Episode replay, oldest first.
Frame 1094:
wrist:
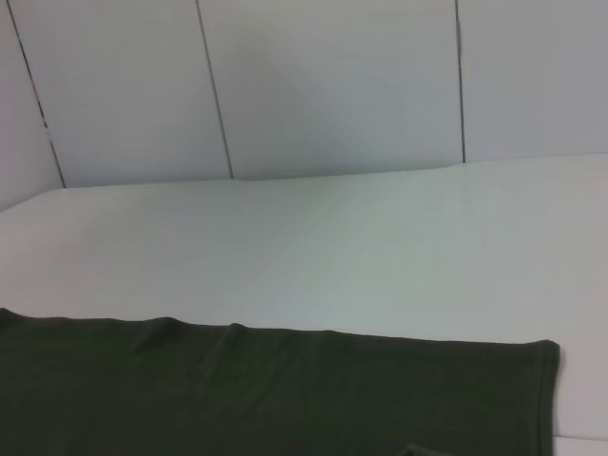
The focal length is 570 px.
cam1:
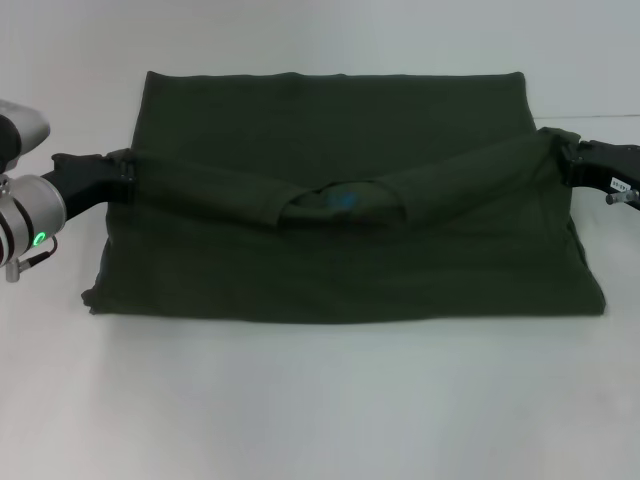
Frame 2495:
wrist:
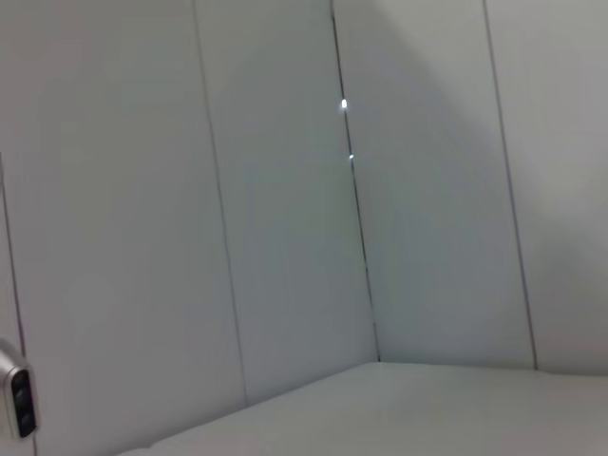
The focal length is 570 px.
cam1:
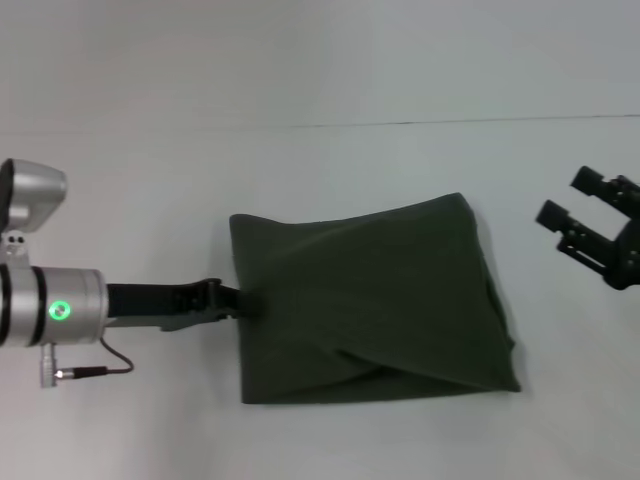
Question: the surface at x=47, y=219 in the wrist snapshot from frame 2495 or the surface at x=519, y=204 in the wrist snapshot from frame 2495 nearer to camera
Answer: surface at x=47, y=219 in the wrist snapshot from frame 2495

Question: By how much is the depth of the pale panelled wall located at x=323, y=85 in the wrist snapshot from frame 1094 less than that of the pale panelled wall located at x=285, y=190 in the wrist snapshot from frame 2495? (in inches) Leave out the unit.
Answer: 14.2

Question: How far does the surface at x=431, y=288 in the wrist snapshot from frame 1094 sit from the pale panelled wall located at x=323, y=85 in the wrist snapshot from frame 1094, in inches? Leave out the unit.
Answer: 17.4

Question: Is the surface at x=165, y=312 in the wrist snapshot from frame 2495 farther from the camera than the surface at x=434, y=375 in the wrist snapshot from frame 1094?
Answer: Yes.

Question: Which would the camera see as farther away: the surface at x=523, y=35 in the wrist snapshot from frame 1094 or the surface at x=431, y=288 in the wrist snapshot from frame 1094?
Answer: surface at x=523, y=35 in the wrist snapshot from frame 1094

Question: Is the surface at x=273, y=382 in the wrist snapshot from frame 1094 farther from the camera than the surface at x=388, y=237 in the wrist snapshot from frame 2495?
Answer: No.

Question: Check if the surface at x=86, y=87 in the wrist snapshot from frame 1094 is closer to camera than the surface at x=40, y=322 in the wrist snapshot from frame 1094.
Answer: No.

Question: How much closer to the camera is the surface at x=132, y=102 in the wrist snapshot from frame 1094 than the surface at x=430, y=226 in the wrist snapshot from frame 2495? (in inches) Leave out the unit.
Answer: 7.9

